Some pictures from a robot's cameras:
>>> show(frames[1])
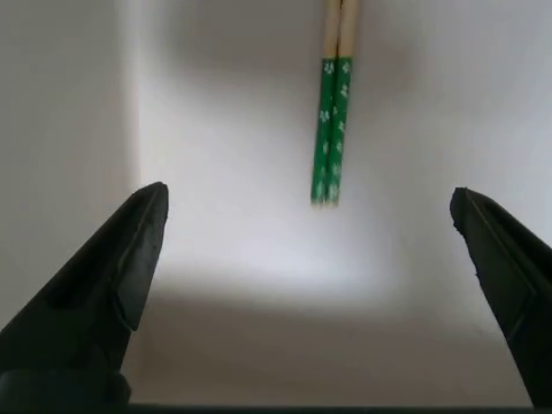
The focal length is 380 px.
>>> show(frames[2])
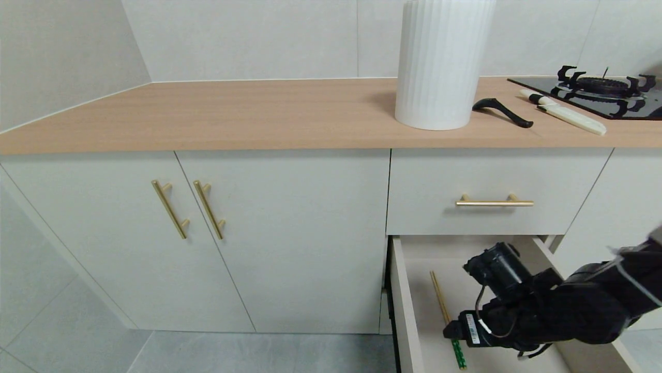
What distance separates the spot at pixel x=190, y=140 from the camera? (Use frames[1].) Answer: Around 8.5 inches.
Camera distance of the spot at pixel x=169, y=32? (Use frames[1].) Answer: Around 7.8 inches.
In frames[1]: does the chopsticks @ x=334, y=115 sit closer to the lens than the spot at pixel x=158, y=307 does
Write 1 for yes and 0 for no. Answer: 1
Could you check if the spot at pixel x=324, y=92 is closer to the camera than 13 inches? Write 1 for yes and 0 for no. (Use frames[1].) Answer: 1
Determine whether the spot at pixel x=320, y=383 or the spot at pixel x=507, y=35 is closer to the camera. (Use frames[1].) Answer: The spot at pixel x=507, y=35.
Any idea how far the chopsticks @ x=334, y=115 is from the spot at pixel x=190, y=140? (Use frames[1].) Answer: Around 3.2 inches.
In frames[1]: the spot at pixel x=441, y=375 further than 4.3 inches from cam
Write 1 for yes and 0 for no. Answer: 1
